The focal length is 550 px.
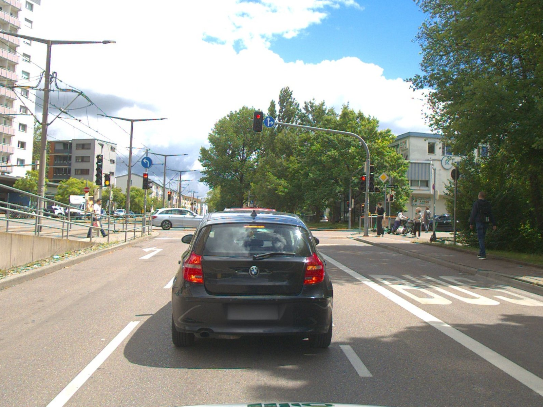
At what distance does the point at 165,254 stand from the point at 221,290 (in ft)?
40.2

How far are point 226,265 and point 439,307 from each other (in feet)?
15.0

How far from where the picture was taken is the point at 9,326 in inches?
264

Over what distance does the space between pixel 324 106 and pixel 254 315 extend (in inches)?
2690

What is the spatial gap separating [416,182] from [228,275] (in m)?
60.2

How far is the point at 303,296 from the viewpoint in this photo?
5.40 metres

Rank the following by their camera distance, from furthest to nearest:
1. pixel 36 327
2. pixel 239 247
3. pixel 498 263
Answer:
pixel 498 263, pixel 36 327, pixel 239 247

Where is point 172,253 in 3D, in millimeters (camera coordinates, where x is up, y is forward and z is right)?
(-1521, 17359, -3136)

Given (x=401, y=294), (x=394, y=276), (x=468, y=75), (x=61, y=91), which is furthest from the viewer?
(x=61, y=91)

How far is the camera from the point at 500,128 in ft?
57.5

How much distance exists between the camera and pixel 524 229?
20643mm

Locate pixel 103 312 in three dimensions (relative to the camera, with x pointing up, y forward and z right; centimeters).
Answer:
(-145, 763, -235)

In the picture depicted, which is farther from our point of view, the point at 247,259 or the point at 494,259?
the point at 494,259

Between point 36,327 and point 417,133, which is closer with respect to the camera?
point 36,327

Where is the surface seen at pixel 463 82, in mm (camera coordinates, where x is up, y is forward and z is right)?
(3427, 16365, 5689)

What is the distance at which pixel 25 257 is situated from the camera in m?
11.8

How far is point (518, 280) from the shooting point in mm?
11422

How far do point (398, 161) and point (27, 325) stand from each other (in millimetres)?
55912

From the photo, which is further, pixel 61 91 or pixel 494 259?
pixel 61 91

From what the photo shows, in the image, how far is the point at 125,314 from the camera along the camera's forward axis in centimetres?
751

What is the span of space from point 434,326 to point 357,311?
124 cm

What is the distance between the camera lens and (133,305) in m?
8.16

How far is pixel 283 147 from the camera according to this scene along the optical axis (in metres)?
70.2
